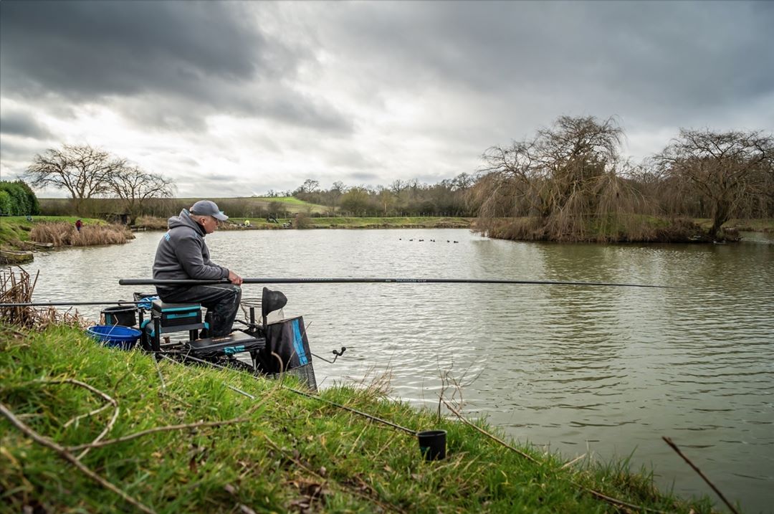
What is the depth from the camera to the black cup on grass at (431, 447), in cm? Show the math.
Opposite edges: (431, 430), (431, 461)
Real size across the line of sight ≈ 21.1 cm
Size in pixels = 461 - 430 = 31 px
Focal length ≈ 500 px
Depth = focal length × real size / size in pixels = 500 × 21.1 / 31 = 340.3 cm
